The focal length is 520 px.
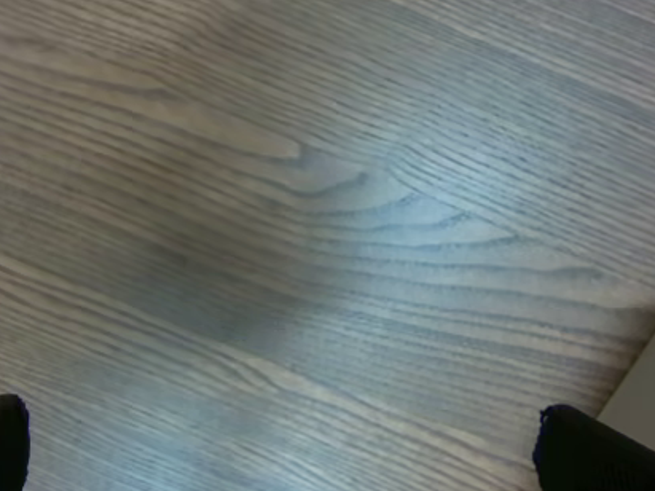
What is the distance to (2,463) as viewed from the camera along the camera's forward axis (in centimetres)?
8.3

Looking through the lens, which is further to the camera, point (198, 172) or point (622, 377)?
point (622, 377)

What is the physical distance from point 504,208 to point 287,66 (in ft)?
0.477

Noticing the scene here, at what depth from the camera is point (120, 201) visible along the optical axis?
0.285 m

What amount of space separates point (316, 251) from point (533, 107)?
0.144m

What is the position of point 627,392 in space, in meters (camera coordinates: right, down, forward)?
(0.170, 0.084, 0.309)

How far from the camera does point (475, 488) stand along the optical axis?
32.3 cm

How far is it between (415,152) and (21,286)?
0.239 m

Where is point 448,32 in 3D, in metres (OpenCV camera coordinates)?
(0.066, -0.116, 0.286)

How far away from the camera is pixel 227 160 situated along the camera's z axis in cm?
28.7

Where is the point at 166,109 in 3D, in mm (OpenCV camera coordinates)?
(-90, -76, 281)

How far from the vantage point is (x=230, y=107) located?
0.283 meters

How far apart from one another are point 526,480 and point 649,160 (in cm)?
20.1

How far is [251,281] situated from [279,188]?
0.182ft

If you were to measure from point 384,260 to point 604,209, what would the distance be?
0.128 m

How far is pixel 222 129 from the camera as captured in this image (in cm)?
28.4

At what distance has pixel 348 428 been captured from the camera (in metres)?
0.312

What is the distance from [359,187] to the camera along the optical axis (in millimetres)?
294

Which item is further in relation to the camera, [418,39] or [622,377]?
[622,377]

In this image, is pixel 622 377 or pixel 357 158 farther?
pixel 622 377

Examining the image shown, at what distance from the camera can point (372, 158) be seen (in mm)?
292
